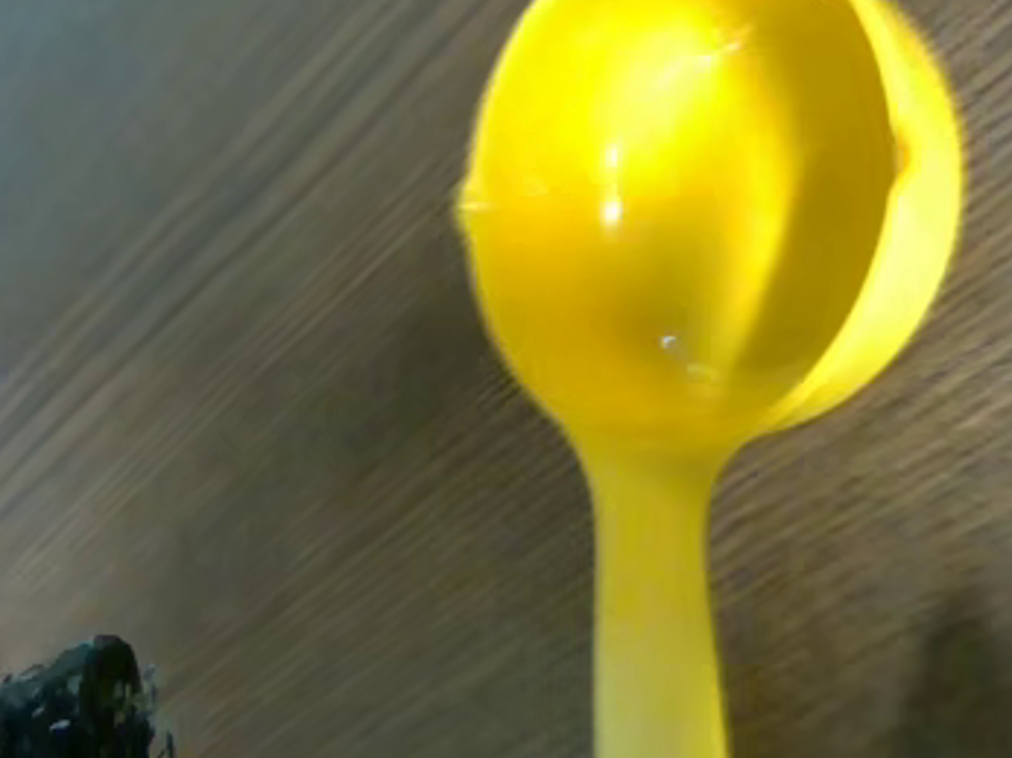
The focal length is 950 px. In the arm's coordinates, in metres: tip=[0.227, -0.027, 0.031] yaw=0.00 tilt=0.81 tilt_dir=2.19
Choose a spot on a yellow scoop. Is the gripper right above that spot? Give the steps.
Yellow scoop: at (712, 191)
Spot straight below the gripper: (774, 652)
Offset right in the picture ≈ 0.000 m
Offset up in the picture ≈ 0.061 m
Picture right, in the arm's axes = (cos(yaw), sin(yaw)) = (cos(0.00), sin(0.00)) = (1.000, 0.000)
Picture up, in the arm's axes = (-sin(yaw), cos(yaw)) = (0.000, 1.000)
Move = offset right × picture right + offset up × picture up = 0.000 × (1.000, 0.000) + 0.061 × (0.000, 1.000) = (0.000, 0.061) m
New position = tip + move = (0.227, -0.027) + (0.000, 0.061) = (0.227, 0.034) m
Distance to move = √(0.000² + 0.061²) = 0.061 m
Lined up (within 0.02 m)? 0.061 ≥ 0.02, so no
